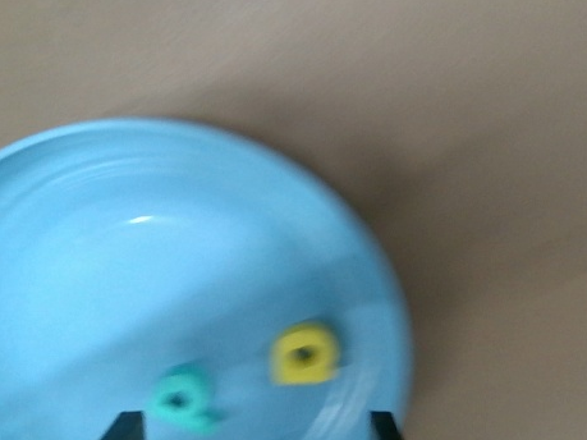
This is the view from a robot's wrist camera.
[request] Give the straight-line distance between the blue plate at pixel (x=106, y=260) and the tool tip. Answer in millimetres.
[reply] 90
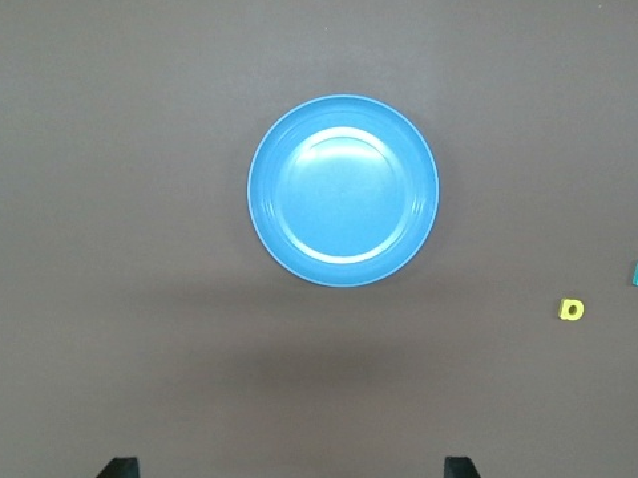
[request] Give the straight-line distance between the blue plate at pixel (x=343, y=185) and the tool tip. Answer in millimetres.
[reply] 417
